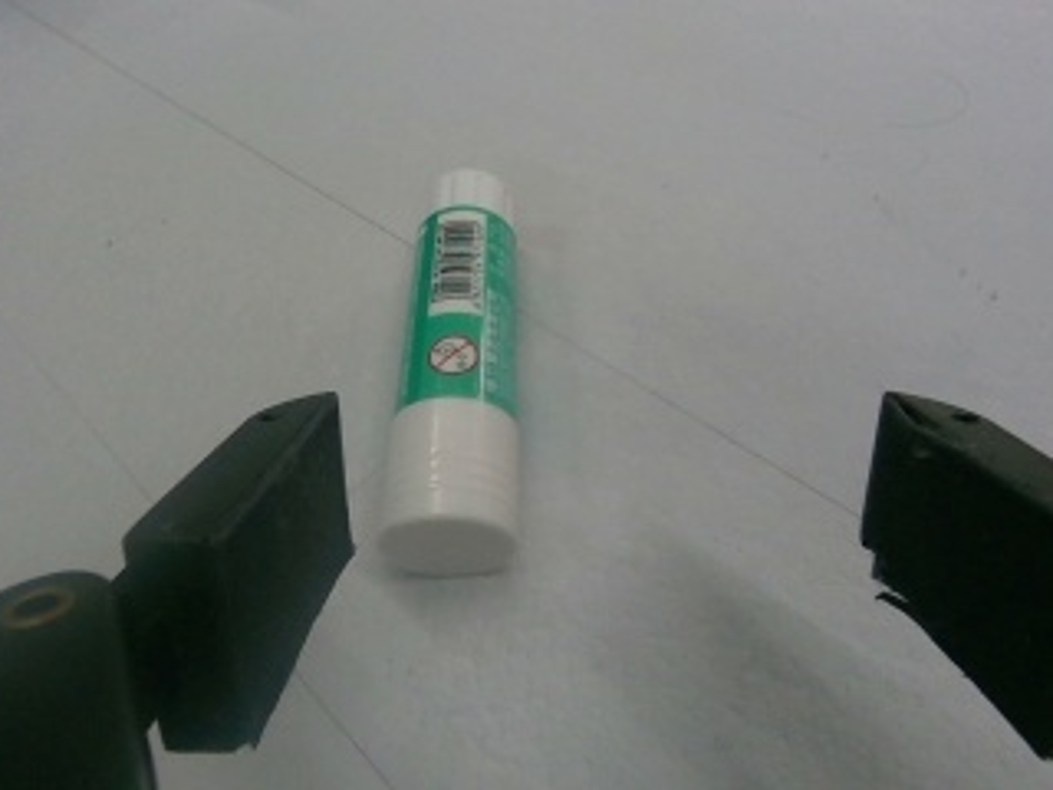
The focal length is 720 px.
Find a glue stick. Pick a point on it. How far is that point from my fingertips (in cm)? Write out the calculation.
Where the fingertips would meet: pixel (598, 436), depth ~ 11.2 cm
Glue stick: pixel (449, 534), depth ~ 12.7 cm
Ahead = object depth - fingertip depth = 12.7 - 11.2 = 1.5 cm
Right of the fingertips ~ -2.5 cm
Down from the fingertips ~ 1.8 cm
Total distance = sqrt(ahead**2 + right**2 + down**2) = sqrt(1.5**2 + (-2.5)**2 + 1.8**2) = 3.4 cm
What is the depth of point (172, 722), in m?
0.067
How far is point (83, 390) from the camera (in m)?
0.182
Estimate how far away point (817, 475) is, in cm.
14.6
